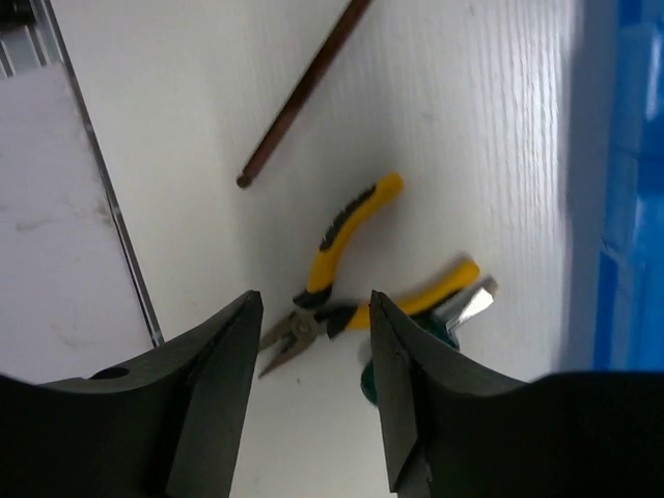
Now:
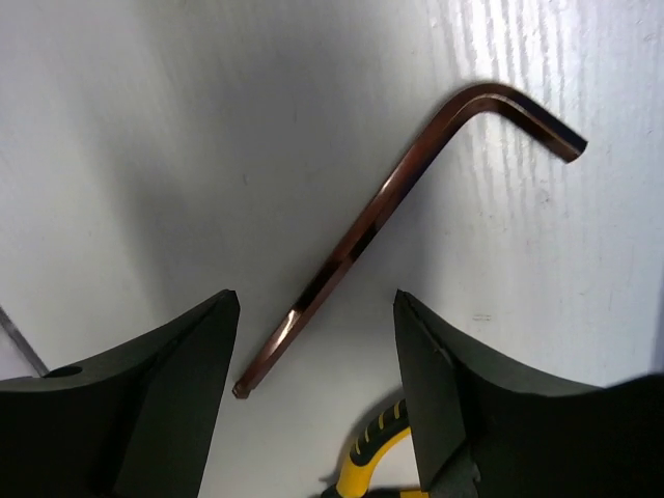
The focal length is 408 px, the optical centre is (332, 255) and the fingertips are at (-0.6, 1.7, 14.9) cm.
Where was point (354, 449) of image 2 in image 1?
[323, 239]
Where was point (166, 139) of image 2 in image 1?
out of view
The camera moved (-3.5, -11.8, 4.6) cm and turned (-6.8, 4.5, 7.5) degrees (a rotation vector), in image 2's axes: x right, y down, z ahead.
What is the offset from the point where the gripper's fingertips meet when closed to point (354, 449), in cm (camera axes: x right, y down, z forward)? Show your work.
Same point in image 1: (323, 239)
Lens distortion: small
Without the rotation = (323, 239) rotated by (6.8, -4.5, -7.5) degrees = (285, 193)
Parallax in y = 193 − 449 = -256 px
Pixels from centre = 193 − 255 = -62 px
Depth = (focal length × move down − pixels from centre × move ahead) / parallax = (408 × (-11.8) − (-62) × 4.6) / (-256) = (-4814.4 − (-285.2)) / (-256) = -4529.2 / (-256) = 17.7 cm
Right of the camera = (x − centre x) × depth / focal length = (354 − 332) × 17.7 / 408 = 1.0 cm
Down from the camera = (y − centre y) × depth / focal length = (449 − 255) × 17.7 / 408 = 8.4 cm
Offset = (right, down, depth) − fingertips = (1.0, 8.4, 17.7) − (-0.6, 1.7, 14.9) = (1.6, 6.7, 2.8) cm
Between the fingers? no
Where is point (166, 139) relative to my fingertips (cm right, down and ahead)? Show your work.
Same point in image 1: out of view, so can't triangulate
Depth ≈ 13.1 cm
Right of the camera = (x − centre x) × depth / focal length = (166 − 332) × 13.1 / 408 = -5.3 cm
Down from the camera = (y − centre y) × depth / focal length = (139 − 255) × 13.1 / 408 = -3.7 cm
Offset = (right, down, depth) − fingertips = (-5.3, -3.7, 13.1) − (-0.6, 1.7, 14.9) = (-4.7, -5.4, -1.8) cm
Between the fingers? no
